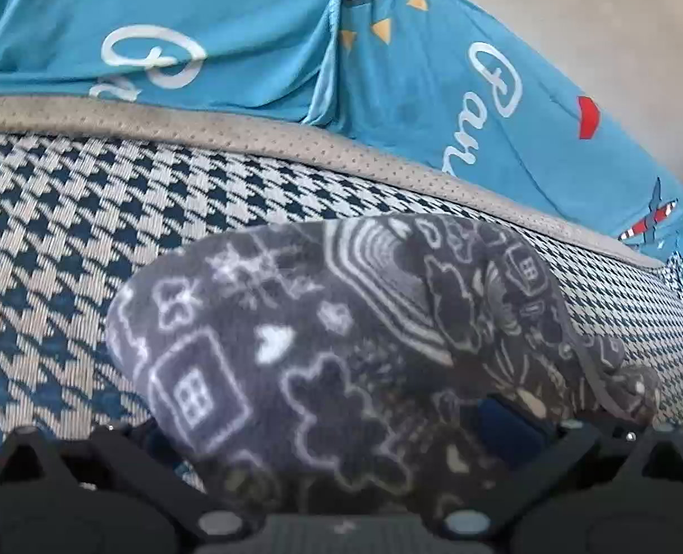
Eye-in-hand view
How much farther off is the spot at pixel 413,194 than the spot at pixel 378,522? Round it.
Answer:
27 centimeters
Which of the spot at pixel 247,98 and the grey printed fleece garment at 335,351 is at the front, depth-wise?
Answer:
the grey printed fleece garment at 335,351
So how far is the spot at pixel 413,194 from the grey printed fleece garment at 335,351? Round it.
Answer:
25 centimeters
How far is the spot at pixel 339,311 from where the picture was taken? Round it.
Answer:
12 centimeters
farther from camera: the spot at pixel 121,335 or the spot at pixel 495,70?
Answer:
the spot at pixel 495,70
